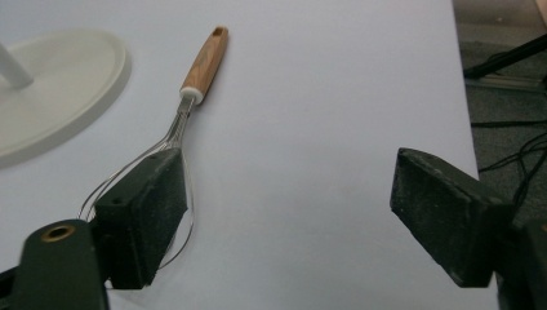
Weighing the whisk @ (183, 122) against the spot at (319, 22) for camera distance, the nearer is the whisk @ (183, 122).
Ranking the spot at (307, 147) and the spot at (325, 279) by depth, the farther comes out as the spot at (307, 147).
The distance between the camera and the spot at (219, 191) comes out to 7.6 inches.
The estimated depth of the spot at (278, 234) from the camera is 6.7 inches.
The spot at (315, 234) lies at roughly 6.6 inches from the camera.
